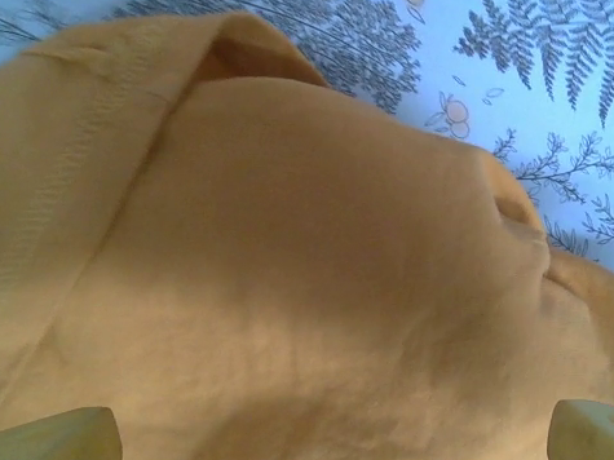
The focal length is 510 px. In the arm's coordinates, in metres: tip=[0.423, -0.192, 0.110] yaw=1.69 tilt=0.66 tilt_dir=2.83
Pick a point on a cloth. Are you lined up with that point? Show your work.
Cloth: at (326, 319)
Spot straight below the gripper: (284, 393)
Gap right in the image ≈ 0.009 m
Gap up in the image ≈ 0.019 m
Image right, in the arm's axes = (cos(yaw), sin(yaw)) = (cos(1.69), sin(1.69)) = (-0.119, 0.993)
Image up, in the arm's axes = (-sin(yaw), cos(yaw)) = (-0.993, -0.119)
Move = gap right · image right + gap up · image up = 0.009 · (-0.119, 0.993) + 0.019 · (-0.993, -0.119) = (-0.020, 0.007) m
New position = tip + move = (0.423, -0.192) + (-0.020, 0.007) = (0.403, -0.185) m
Length of the move = √((-0.020)² + 0.007²) = 0.021 m
Lined up (within 0.02 m)? 0.021 ≥ 0.02, so no
